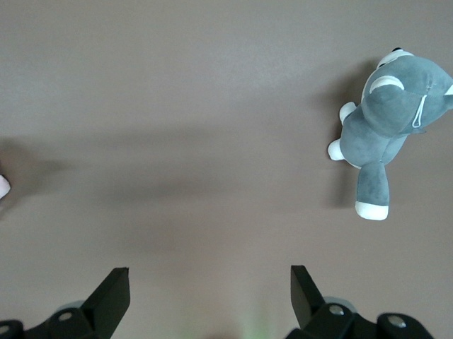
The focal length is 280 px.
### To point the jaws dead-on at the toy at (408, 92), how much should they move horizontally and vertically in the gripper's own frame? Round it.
25 cm to the right / 14 cm up

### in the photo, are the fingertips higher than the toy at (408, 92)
No

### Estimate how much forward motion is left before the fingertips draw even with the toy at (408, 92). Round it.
About 21 cm

